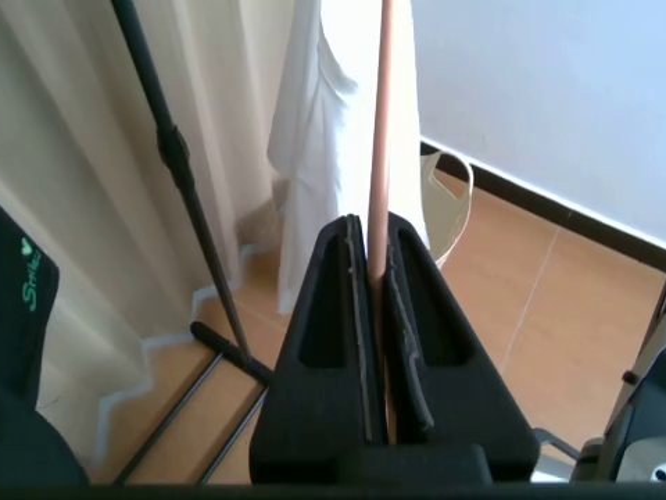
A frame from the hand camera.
Q: Give me the range from the camera to the point at (482, 327). Use inches.
A: 51.0
Q: Give me the range from the camera to the point at (269, 303). Use inches.
A: 52.4
Q: Give me the range from the camera to the point at (129, 475). Use inches.
A: 41.5
